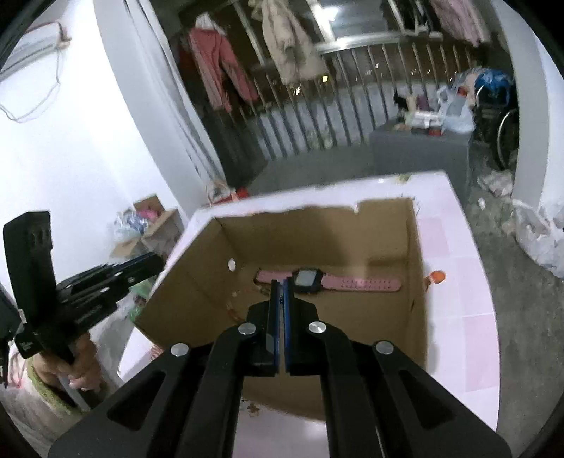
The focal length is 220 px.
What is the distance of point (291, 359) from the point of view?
0.221 feet

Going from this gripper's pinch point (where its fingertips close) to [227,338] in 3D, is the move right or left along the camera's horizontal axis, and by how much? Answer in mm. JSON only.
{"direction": "left", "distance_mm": 21}

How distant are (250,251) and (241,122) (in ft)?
7.367

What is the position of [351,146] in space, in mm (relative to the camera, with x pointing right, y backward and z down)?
(722, -1972, -877)

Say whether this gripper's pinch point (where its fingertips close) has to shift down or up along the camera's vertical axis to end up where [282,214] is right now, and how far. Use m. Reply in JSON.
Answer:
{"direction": "up", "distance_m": 0.062}

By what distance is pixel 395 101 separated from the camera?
122.2 cm

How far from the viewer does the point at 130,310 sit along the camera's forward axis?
3.659 feet

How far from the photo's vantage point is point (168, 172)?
1180mm

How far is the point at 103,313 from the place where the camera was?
0.109 metres

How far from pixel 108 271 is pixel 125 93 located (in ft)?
4.225

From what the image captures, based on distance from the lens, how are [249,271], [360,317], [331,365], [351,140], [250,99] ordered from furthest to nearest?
[351,140] > [250,99] > [249,271] > [360,317] > [331,365]

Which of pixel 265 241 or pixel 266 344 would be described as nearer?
pixel 266 344

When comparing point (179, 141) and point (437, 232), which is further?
point (179, 141)

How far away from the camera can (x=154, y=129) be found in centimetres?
104.9

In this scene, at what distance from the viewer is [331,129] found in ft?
6.450

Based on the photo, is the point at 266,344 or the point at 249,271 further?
the point at 249,271

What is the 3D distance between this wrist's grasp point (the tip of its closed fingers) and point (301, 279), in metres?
0.181

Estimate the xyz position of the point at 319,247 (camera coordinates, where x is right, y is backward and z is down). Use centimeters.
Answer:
(5.6, -30.1, 2.0)

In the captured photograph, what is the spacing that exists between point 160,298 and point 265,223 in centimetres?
18.4

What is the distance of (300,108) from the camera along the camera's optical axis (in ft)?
6.322

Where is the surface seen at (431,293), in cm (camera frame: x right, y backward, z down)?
(19.5, -22.1, 7.7)

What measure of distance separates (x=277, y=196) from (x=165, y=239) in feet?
3.508

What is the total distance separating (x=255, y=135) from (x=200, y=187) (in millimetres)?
1201

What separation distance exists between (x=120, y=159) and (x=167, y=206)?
501mm

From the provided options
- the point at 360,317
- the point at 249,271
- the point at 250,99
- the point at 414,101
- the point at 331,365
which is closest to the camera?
the point at 331,365

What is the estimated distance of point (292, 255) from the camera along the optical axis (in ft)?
1.085

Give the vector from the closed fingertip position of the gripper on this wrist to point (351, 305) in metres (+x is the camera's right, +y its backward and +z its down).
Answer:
(0.093, -0.129, 0.056)
